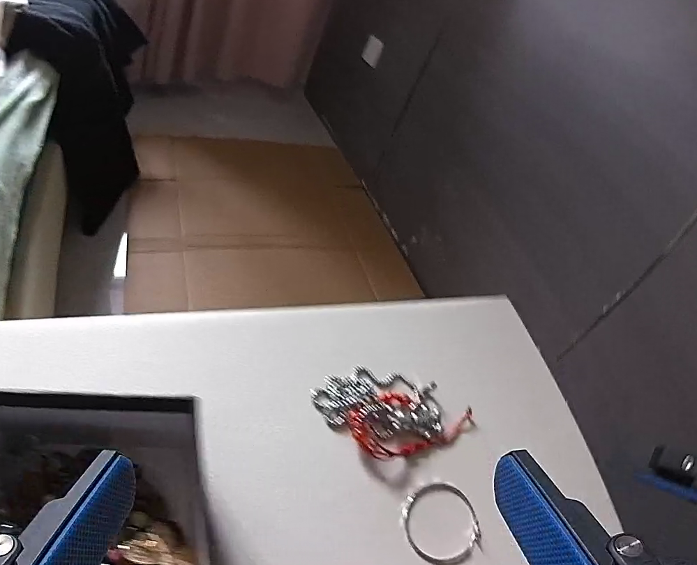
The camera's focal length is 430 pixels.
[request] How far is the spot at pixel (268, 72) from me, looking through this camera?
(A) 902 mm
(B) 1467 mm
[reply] (B)
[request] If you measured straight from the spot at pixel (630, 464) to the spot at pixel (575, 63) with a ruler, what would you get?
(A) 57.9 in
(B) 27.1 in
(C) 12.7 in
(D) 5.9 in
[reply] (B)
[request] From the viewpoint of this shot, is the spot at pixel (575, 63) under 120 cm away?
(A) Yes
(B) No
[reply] (A)
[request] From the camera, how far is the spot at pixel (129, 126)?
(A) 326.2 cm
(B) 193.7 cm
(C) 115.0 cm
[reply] (C)
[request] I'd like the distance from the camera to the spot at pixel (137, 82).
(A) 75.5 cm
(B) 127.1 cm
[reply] (B)
